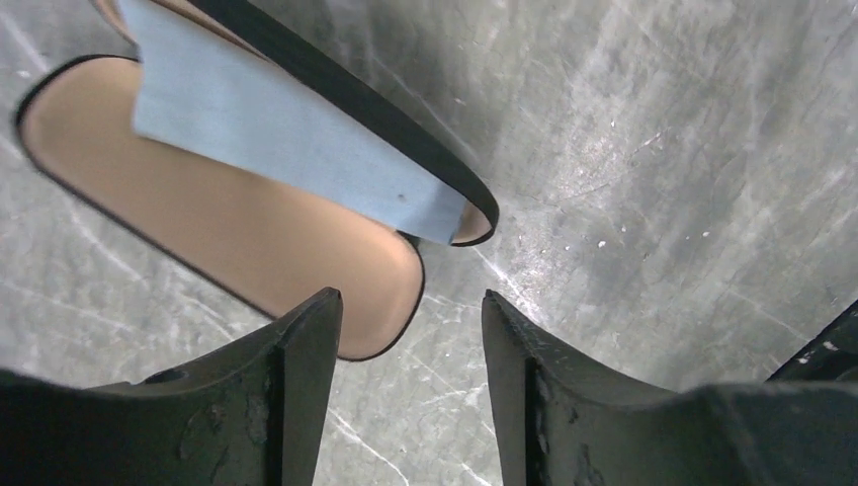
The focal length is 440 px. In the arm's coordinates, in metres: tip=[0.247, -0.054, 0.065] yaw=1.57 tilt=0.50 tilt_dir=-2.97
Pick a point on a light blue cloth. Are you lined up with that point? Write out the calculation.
Light blue cloth: pixel (225, 96)
Where the gripper would land: (423, 246)
Gap right in the image ~ -0.082 m
Gap up in the image ~ 0.060 m
Image right, in the arm's axes = (cos(yaw), sin(yaw)) = (cos(1.57), sin(1.57)) = (0.001, 1.000)
Image up, in the arm's axes = (-sin(yaw), cos(yaw)) = (-1.000, 0.001)
Move = gap right * image right + gap up * image up = -0.082 * (0.001, 1.000) + 0.060 * (-1.000, 0.001) = (-0.060, -0.082) m
Goal = tip + move = (0.247, -0.054) + (-0.060, -0.082) = (0.187, -0.136) m
Length of the move = sqrt((-0.060)**2 + (-0.082)**2) = 0.102 m
Lined up (within 0.02 m)? 0.102 >= 0.02, so no
